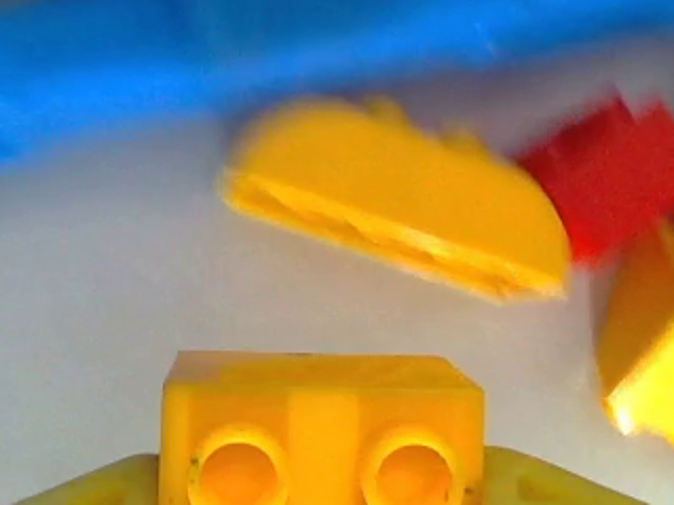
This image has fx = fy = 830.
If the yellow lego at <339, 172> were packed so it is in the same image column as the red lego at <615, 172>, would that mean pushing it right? Yes
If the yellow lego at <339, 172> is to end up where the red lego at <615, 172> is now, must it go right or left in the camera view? Right
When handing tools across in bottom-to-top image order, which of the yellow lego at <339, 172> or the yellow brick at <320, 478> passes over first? The yellow brick
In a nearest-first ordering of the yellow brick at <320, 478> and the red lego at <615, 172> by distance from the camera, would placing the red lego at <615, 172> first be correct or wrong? Wrong
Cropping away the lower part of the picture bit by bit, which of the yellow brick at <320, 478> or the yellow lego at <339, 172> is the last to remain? The yellow lego
